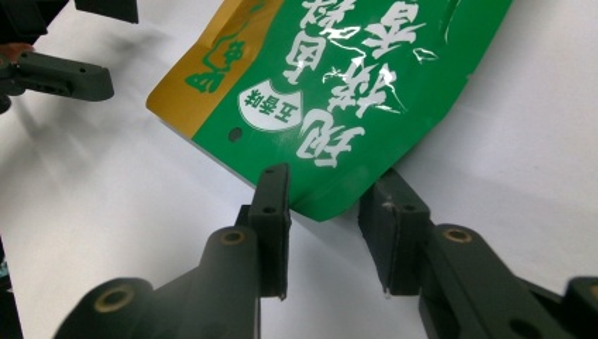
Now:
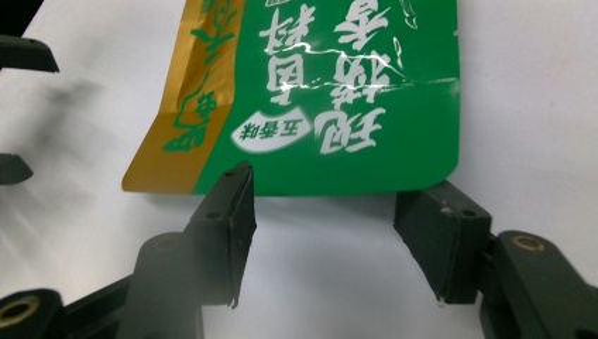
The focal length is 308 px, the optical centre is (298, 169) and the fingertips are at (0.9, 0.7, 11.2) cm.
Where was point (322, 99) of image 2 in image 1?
[410, 61]
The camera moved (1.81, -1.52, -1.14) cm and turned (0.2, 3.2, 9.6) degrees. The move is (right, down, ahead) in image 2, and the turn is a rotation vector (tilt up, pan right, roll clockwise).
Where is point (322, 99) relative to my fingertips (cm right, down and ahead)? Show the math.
In image 1: (410, 61)
Lens distortion: small
With the camera's turn undone = (410, 61) rotated by (-0.2, -3.2, -9.6) degrees = (372, 49)
Parallax in x = 372 − 322 = 50 px
Pixels from centre = 372 − 298 = 74 px
Depth = (focal length × move right − pixels from centre × move ahead) ÷ parallax = (308 × 1.81 − 74 × (-1.14)) ÷ 50 = (557.48 − (-84.36)) ÷ 50 = 641.84 ÷ 50 = 12.8 cm
Right of the camera = (x − centre x) × depth ÷ focal length = (322 − 298) × 12.8 ÷ 308 = 1.0 cm
Down from the camera = (y − centre y) × depth ÷ focal length = (99 − 169) × 12.8 ÷ 308 = -2.9 cm
From the fingertips = (right, down, depth) − fingertips = (1.0, -2.9, 12.8) − (0.9, 0.7, 11.2) = (0.1, -3.6, 1.6) cm
Between the fingers? no
